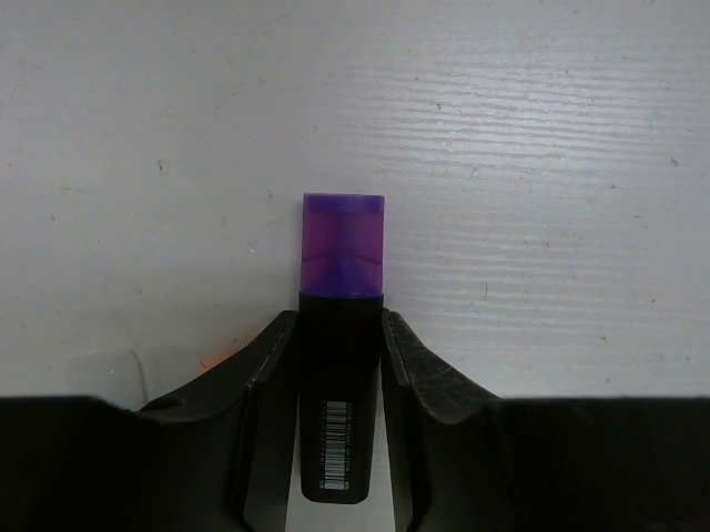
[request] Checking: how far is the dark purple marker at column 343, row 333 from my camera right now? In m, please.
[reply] 0.14 m
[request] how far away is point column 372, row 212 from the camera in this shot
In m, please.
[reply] 0.14 m
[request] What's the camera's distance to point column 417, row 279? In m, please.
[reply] 0.15 m
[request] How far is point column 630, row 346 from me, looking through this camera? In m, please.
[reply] 0.15 m
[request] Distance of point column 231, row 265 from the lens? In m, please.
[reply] 0.16 m
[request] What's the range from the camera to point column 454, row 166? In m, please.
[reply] 0.15 m
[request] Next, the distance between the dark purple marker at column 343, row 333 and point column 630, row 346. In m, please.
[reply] 0.10 m
